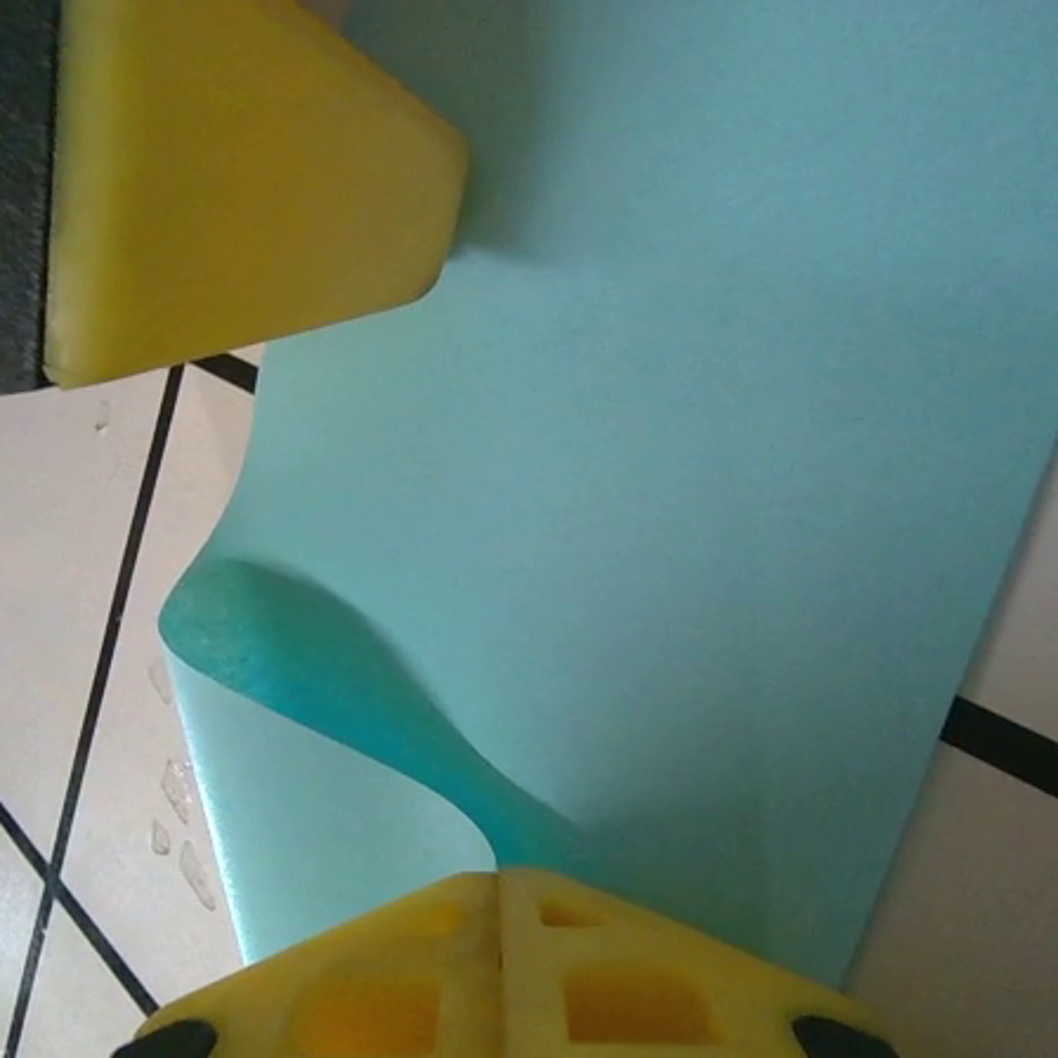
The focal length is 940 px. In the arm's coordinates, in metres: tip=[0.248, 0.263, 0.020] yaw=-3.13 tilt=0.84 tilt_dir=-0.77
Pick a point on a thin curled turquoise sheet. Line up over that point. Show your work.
Thin curled turquoise sheet: at (601, 567)
Going straight down, the gripper lands at: (556, 898)
Offset right in the picture ≈ 0.008 m
Offset up in the picture ≈ 0.035 m
Picture right, in the arm's axes = (cos(yaw), sin(yaw)) = (cos(-3.13), sin(-3.13)) = (-1.000, -0.012)
Picture up, in the arm's axes = (-sin(yaw), cos(yaw)) = (0.012, -1.000)
Move = offset right × picture right + offset up × picture up = 0.008 × (-1.000, -0.012) + 0.035 × (0.012, -1.000) = (-0.008, -0.035) m
Target = tip + move = (0.248, 0.263) + (-0.008, -0.035) = (0.240, 0.228) m
Distance to move = √((-0.008)² + (-0.035)²) = 0.036 m
Lined up already (within 0.02 m)? 0.036 ≥ 0.02, so no
